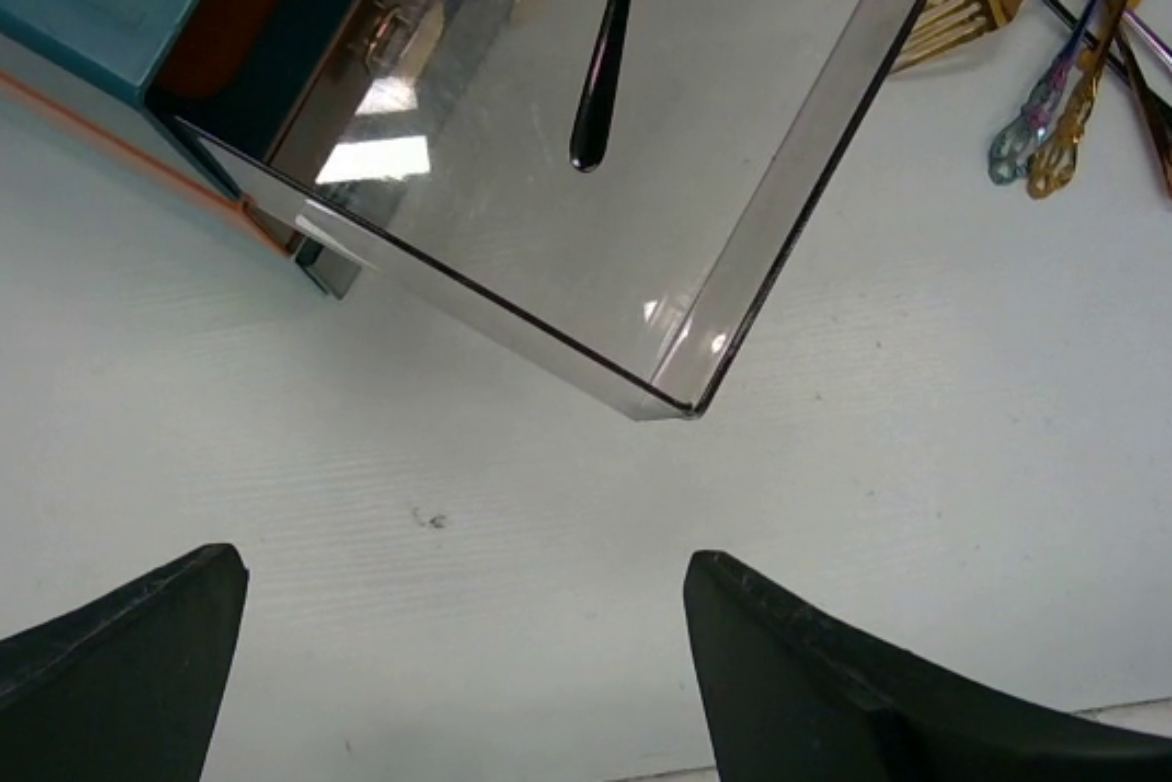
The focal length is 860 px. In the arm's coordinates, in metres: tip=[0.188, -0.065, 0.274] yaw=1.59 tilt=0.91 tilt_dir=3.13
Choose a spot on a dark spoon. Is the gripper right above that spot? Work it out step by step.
Dark spoon: pixel (605, 60)
Where the gripper would land: (469, 516)
Error right in the picture: about 0.042 m
Error up in the picture: about 0.145 m
Picture right, in the arm's axes = (cos(yaw), sin(yaw)) = (cos(1.59), sin(1.59)) = (-0.019, 1.000)
Picture up, in the arm's axes = (-sin(yaw), cos(yaw)) = (-1.000, -0.019)
Move = error right * picture right + error up * picture up = 0.042 * (-0.019, 1.000) + 0.145 * (-1.000, -0.019) = (-0.146, 0.039) m
Goal = tip + move = (0.188, -0.065) + (-0.146, 0.039) = (0.042, -0.026) m
Length of the move = sqrt((-0.146)^2 + 0.039^2) = 0.151 m
Lined up (within 0.02 m)? 0.151 >= 0.02, so no
